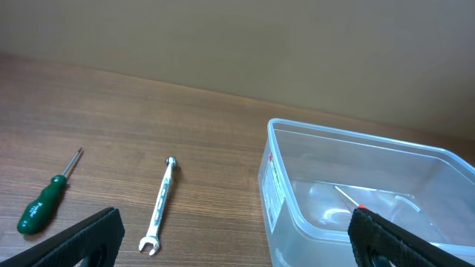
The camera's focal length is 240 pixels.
<question>What two moves in the plane perpendicular to the gripper's axis would put the TCP in line with the wrench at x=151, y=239 (cm)? Just the number. Use signs: + is right and down.</question>
<answer>-8.9, +13.4</answer>
<question>Measure the sideways offset of the green screwdriver from the jaws. (Unit: cm) Just the number. Use signs: + is right.</question>
<answer>-19.9</answer>
<question>Is the fingertip distance to the container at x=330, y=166 shorter than 16 cm? Reply YES or NO.</question>
<answer>NO</answer>
<question>How far forward, along the gripper's axis, is the wrench from the tips of the jaws (cm)? Just the number.</question>
<answer>10.2</answer>
